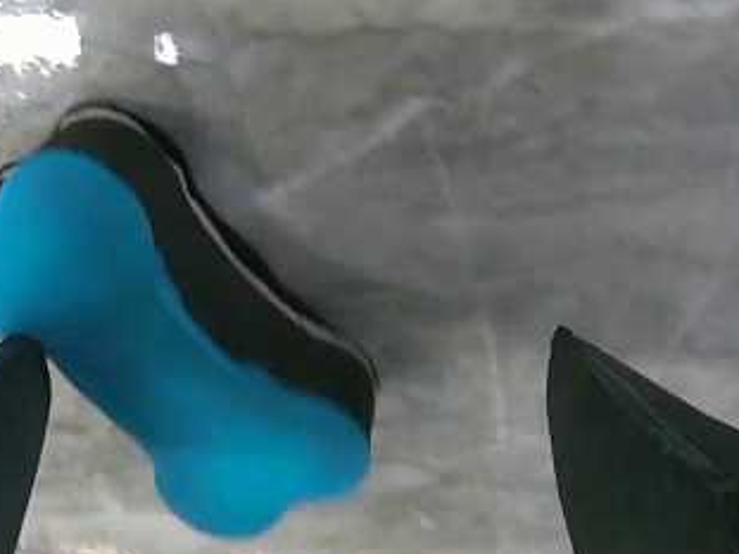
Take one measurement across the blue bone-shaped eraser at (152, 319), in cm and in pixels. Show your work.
Physical size ≈ 7.2 cm
Edge pixels: (2, 169), (332, 498)
Size in pixels = √((332 − 2)² + (498 − 169)²) = 466 px
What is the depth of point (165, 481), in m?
0.151
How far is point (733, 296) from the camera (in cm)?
15.5
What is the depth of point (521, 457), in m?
0.174
